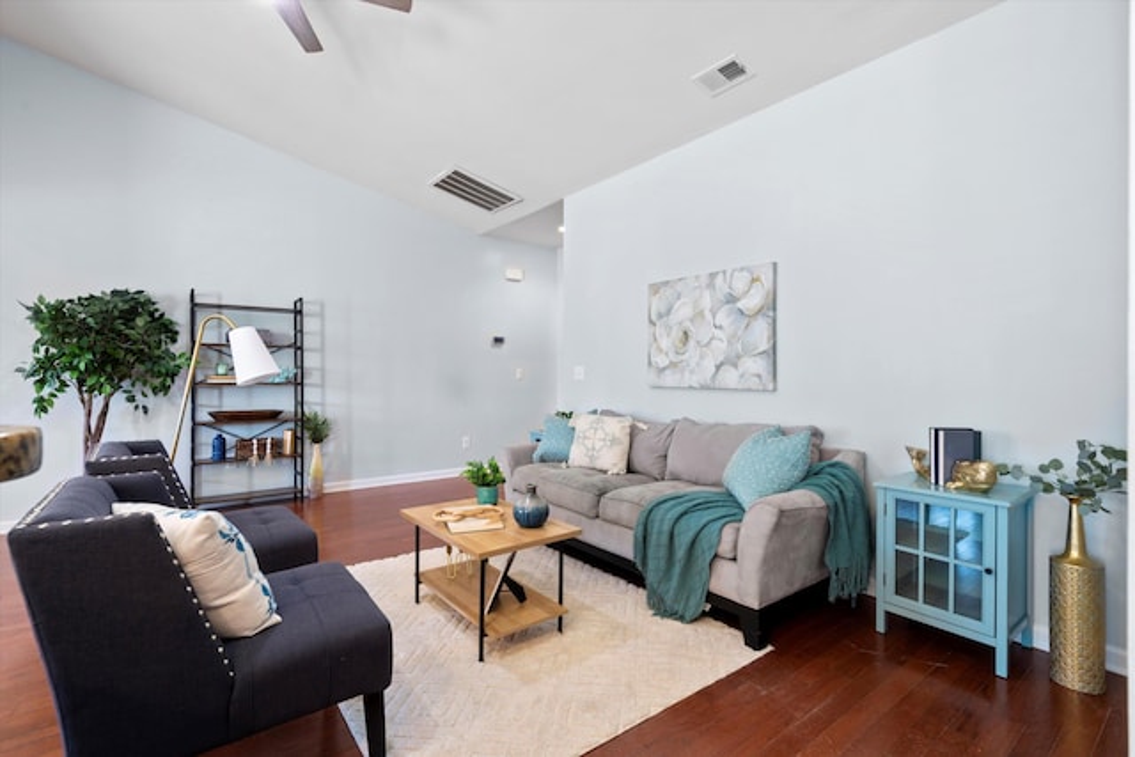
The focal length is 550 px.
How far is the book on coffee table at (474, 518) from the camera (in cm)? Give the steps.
Edges: (445, 522), (504, 516)
Physical size ≈ 26.7 cm
Size in the image = √((504 - 445)² + (522 - 516)²) = 59 px
Distance from the camera = focal length × physical size / size in the image = 550 × 26.7 / 59 = 248.9 cm
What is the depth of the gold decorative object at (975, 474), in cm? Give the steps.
Edges: (951, 474), (997, 478)
Physical size ≈ 19.2 cm
Size in the image = √((997 - 951)² + (478 - 474)²) = 46 px
Distance from the camera = focal length × physical size / size in the image = 550 × 19.2 / 46 = 229.6 cm
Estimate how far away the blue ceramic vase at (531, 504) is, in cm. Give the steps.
Edges: (530, 484), (530, 529)
Physical size ≈ 20.1 cm
Size in the image = 529 - 484 = 45 px
Distance from the camera = focal length × physical size / size in the image = 550 × 20.1 / 45 = 245.7 cm
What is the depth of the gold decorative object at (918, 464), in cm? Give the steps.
Edges: (911, 445), (924, 479)
Physical size ≈ 16.3 cm
Size in the image = √((924 - 911)² + (479 - 445)²) = 36 px
Distance from the camera = focal length × physical size / size in the image = 550 × 16.3 / 36 = 249.0 cm
